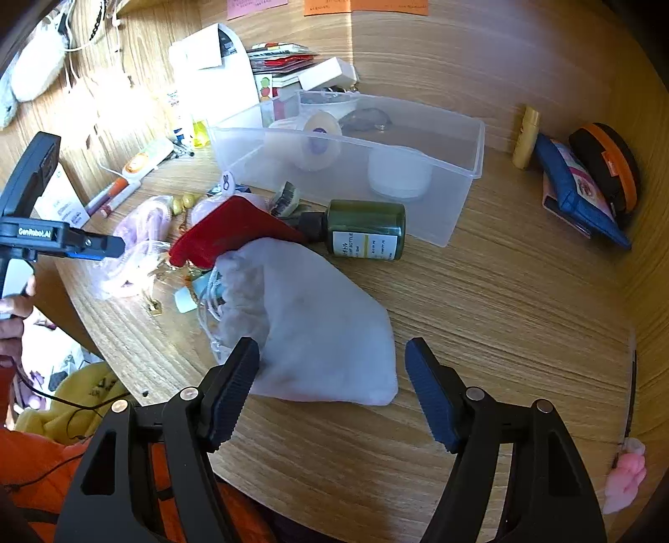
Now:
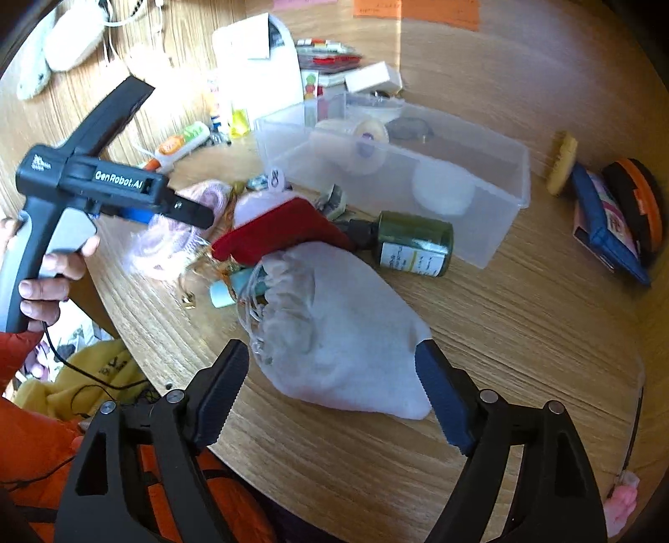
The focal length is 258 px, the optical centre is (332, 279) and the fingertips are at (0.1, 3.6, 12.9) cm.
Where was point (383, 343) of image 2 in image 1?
[341, 331]
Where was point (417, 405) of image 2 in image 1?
[381, 391]
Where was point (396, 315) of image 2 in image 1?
[352, 302]
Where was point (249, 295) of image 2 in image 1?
[209, 297]
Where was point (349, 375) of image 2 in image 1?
[309, 366]
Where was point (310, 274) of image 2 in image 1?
[260, 270]
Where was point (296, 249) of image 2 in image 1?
[246, 247]
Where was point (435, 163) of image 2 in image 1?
[387, 148]
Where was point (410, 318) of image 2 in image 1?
[367, 303]
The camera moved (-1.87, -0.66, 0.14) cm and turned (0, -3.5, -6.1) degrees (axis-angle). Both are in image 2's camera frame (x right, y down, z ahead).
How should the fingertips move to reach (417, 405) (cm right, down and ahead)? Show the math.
In image 1: (381, 391)
Lens distortion: too large to triangulate
Depth ≈ 11.9 cm
Right of the camera ≈ 4.5 cm
Down from the camera ≈ 6.6 cm
From the fingertips = (right, down, depth) - fingertips = (4.5, 6.6, 11.9) - (0.1, 3.6, 12.9) = (4.4, 3.0, -1.0) cm
If I closed now, would that point be between the fingertips? no
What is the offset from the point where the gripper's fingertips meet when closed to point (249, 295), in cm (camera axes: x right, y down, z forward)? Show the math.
In image 1: (209, 297)
Lens distortion: too large to triangulate
Depth ≈ 15.6 cm
Right of the camera ≈ -5.2 cm
Down from the camera ≈ 1.0 cm
From the fingertips = (right, down, depth) - fingertips = (-5.2, 1.0, 15.6) - (0.1, 3.6, 12.9) = (-5.3, -2.6, 2.7) cm
If I closed now, would that point be between the fingertips? no
